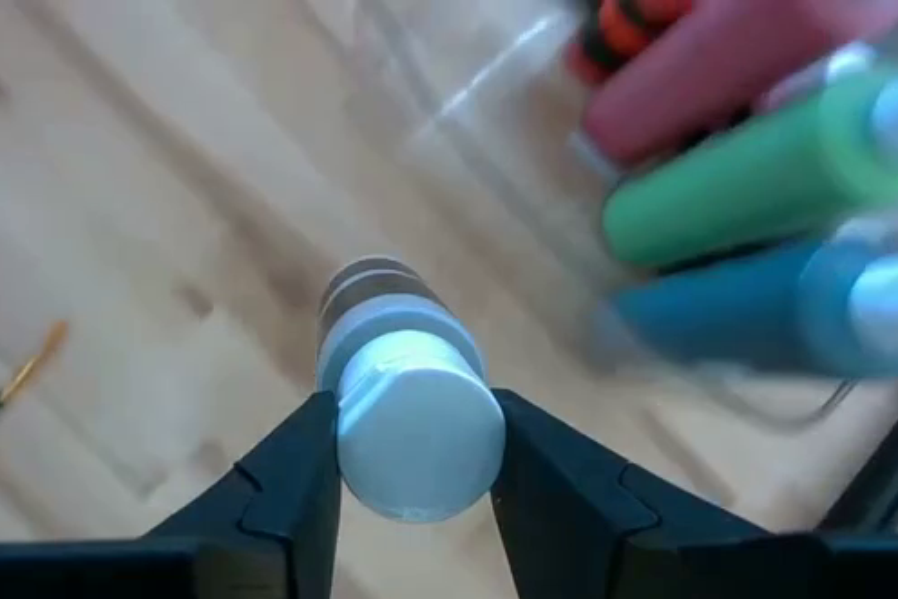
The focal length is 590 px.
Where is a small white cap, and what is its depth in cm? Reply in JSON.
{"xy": [422, 422], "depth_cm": 9.2}
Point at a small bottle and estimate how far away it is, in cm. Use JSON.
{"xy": [826, 310], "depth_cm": 18.5}
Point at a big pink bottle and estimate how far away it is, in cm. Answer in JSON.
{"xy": [745, 42], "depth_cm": 22.1}
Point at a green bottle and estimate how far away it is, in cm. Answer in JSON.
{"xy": [846, 152], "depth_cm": 19.2}
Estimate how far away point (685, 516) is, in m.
0.063
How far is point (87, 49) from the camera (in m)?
0.292
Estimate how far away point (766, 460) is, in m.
0.332
